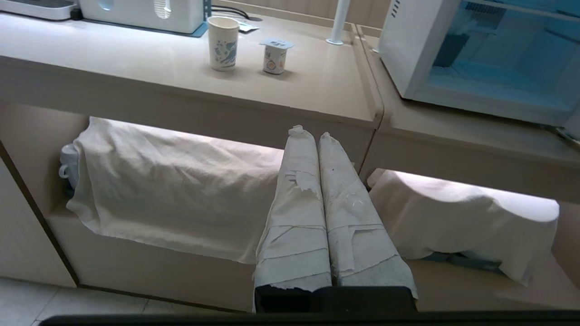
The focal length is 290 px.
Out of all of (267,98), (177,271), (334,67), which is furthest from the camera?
(177,271)

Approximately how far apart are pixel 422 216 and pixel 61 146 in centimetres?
105.0

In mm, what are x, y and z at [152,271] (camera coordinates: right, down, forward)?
(-458, 353, 964)

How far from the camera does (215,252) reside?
862 millimetres

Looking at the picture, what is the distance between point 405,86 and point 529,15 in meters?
0.386

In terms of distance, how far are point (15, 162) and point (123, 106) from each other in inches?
15.50

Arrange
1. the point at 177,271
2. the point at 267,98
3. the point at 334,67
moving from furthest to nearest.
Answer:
1. the point at 177,271
2. the point at 334,67
3. the point at 267,98

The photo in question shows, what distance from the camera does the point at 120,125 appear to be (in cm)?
88.0

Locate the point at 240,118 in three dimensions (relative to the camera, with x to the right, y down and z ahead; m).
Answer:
(-0.098, -0.087, 0.573)

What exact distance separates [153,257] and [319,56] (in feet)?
2.546

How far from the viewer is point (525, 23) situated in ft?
2.331

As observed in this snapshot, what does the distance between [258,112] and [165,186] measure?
1.483ft

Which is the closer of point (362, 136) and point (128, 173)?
point (362, 136)

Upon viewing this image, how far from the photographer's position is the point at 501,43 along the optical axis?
0.744m

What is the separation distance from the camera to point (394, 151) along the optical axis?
0.590 meters

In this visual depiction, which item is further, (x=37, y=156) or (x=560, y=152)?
(x=37, y=156)

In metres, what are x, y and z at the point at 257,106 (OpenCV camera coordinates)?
(-0.064, -0.107, 0.553)

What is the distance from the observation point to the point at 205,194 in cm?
84.9

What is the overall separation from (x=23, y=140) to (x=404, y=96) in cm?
91.3

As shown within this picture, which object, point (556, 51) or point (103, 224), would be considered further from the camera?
point (103, 224)

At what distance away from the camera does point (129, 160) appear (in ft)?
2.790

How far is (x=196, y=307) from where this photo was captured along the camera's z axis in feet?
3.623

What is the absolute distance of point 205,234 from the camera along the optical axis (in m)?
0.875
